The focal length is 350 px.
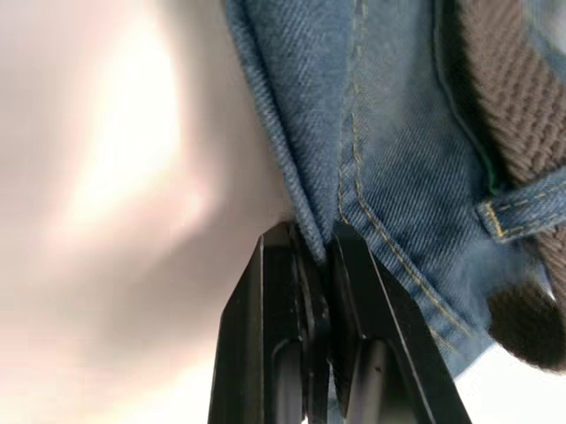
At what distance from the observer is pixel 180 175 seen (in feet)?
0.283

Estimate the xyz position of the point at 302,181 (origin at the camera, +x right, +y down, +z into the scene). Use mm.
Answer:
(4, -6, 73)

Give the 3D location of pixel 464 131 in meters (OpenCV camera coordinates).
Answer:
(0.056, -0.024, 0.105)

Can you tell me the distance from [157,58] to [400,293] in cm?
7.4

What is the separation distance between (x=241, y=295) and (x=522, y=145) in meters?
0.087

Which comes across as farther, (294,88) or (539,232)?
(539,232)

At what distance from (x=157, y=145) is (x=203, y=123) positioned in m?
0.013

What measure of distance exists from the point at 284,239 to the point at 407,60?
0.228ft

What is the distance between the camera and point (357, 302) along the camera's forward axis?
6.3 centimetres

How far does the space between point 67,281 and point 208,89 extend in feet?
0.186

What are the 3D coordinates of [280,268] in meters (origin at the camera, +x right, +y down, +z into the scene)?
(0.000, 0.012, 0.066)

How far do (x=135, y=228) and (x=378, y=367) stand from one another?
6.2cm

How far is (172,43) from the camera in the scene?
81 millimetres

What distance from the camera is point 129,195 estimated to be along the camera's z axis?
0.271 feet

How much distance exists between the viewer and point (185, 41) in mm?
82

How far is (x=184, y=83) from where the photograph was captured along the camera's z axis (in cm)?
8.3

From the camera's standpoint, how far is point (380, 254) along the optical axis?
9.7 centimetres

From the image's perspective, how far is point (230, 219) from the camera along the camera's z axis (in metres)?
0.093

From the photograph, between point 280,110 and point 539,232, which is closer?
point 280,110

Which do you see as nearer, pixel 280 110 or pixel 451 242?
pixel 280 110

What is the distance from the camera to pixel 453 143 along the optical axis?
4.11 inches
